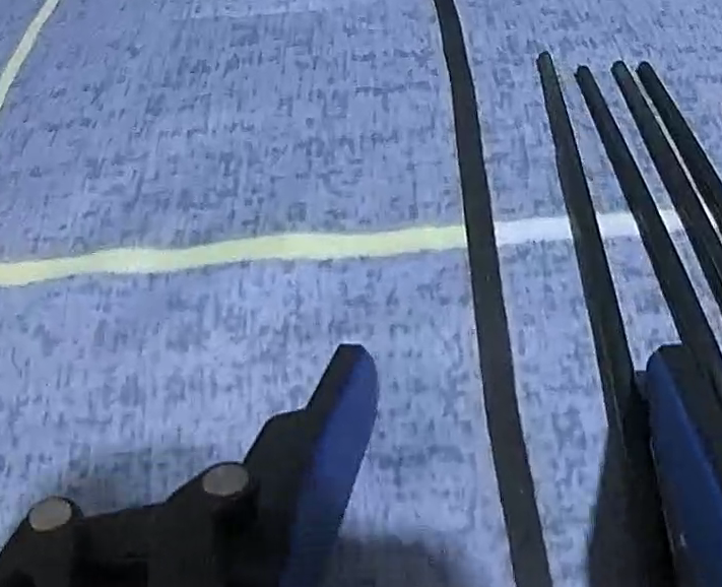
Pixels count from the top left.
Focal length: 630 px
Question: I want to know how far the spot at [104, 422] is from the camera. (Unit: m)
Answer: Close to 0.131 m.

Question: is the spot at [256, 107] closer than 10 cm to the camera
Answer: No.

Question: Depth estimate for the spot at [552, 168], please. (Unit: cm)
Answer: Depth: 15.3 cm.

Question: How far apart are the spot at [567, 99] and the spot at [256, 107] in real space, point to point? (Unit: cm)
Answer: Best guess: 9.0 cm.

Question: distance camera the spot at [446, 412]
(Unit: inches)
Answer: I'd estimate 4.9 in.

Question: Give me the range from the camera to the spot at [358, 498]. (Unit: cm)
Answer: Depth: 11.7 cm.

